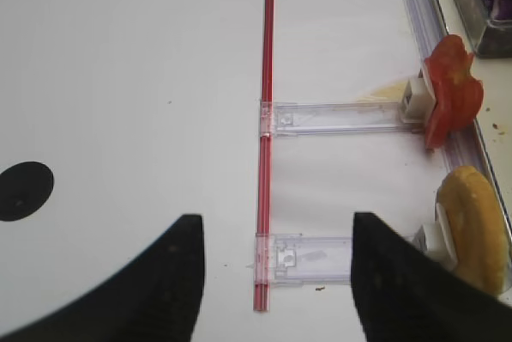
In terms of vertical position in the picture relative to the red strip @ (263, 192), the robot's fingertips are further down.
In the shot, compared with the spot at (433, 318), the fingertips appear higher.
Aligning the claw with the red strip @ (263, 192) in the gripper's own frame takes 0.3 in to the left and 3.9 in down.
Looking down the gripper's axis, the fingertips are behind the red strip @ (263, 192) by 8.6 in.
